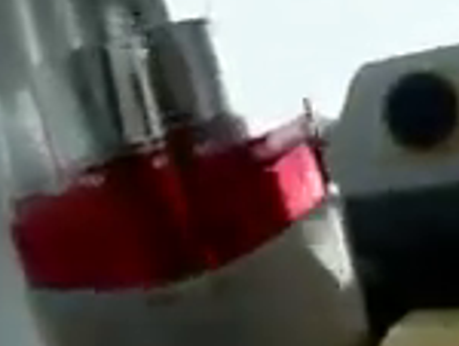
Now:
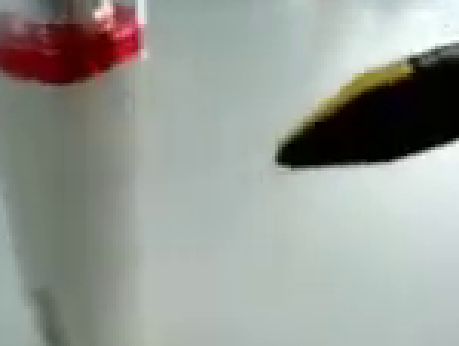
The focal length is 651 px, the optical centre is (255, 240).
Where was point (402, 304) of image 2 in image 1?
out of view
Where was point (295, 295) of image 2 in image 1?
out of view
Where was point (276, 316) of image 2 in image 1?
out of view
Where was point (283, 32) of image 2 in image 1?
hidden
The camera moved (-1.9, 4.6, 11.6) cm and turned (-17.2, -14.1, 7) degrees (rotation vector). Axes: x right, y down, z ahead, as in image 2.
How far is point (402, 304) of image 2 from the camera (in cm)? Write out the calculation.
Same point in image 1: out of view, so can't triangulate
Depth ≈ 28.0 cm
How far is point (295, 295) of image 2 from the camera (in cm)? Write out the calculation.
Same point in image 1: out of view, so can't triangulate
Depth ≈ 27.9 cm
